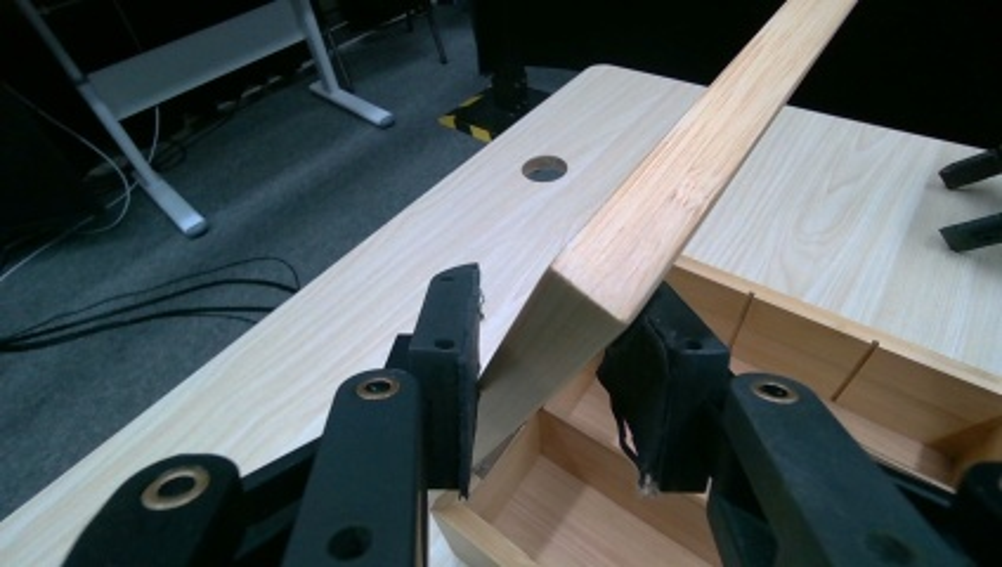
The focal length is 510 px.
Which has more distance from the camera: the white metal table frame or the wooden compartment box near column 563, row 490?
the white metal table frame
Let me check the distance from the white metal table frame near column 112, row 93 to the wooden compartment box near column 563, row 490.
approx. 76.8 in
